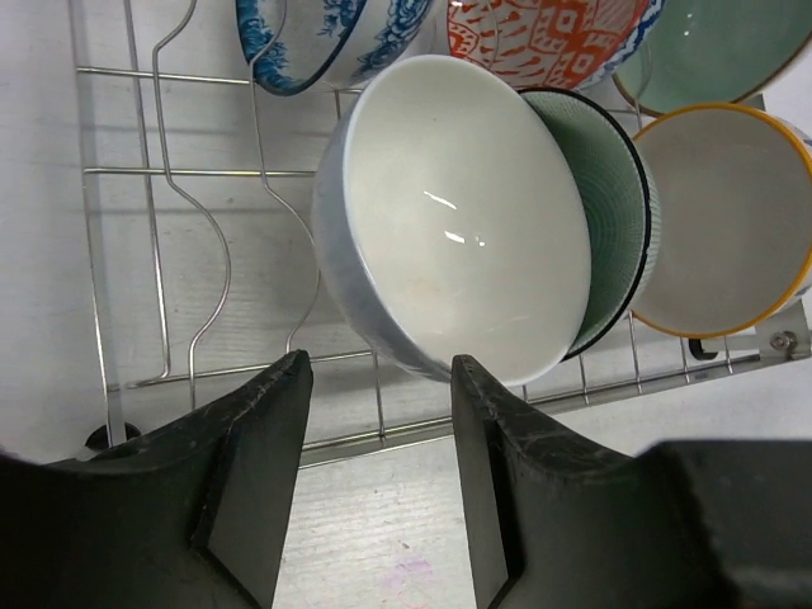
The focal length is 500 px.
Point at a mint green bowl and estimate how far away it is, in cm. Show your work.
Pixel: (613, 178)
Edges: (580, 95), (618, 320)
Apparent size = √((618 − 580)² + (320 − 95)²) = 228 px
Real size ≈ 8.2 cm
Depth = focal length × real size ÷ apparent size = 500 × 8.2 ÷ 228 = 18.0 cm
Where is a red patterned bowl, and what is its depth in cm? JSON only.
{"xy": [534, 43], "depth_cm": 26.5}
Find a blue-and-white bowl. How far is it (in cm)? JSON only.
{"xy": [317, 31], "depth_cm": 23.0}
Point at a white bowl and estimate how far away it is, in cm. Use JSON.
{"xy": [452, 235], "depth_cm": 19.8}
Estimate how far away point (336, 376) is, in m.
0.262
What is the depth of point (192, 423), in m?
0.091
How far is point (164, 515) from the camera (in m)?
0.060
